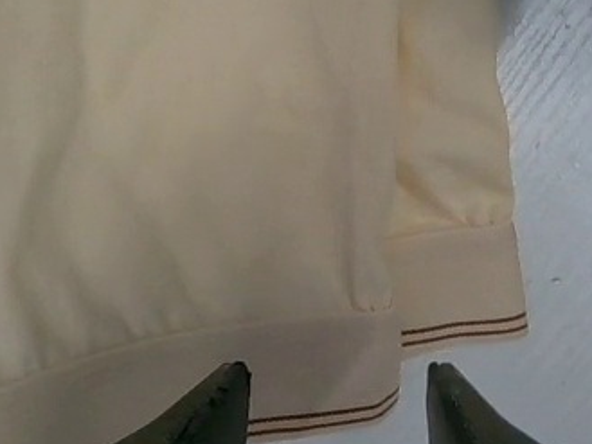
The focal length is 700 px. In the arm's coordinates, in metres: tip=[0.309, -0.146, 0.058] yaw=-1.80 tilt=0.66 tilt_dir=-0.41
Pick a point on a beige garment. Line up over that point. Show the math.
Beige garment: pixel (125, 72)
Where the gripper would land: (323, 314)
Gap right in the image ≈ -0.049 m
Gap up in the image ≈ 0.064 m
Image right, in the arm's axes = (cos(yaw), sin(yaw)) = (cos(-1.80), sin(-1.80)) = (-0.227, -0.974)
Image up, in the arm's axes = (-sin(yaw), cos(yaw)) = (0.974, -0.227)
Move = gap right × image right + gap up × image up = -0.049 × (-0.227, -0.974) + 0.064 × (0.974, -0.227) = (0.073, 0.033) m
Target = tip + move = (0.309, -0.146) + (0.073, 0.033) = (0.382, -0.113) m
Length of the move = √(0.073² + 0.033²) = 0.080 m
Lined up before moving (within 0.02 m)? 0.080 ≥ 0.02, so no
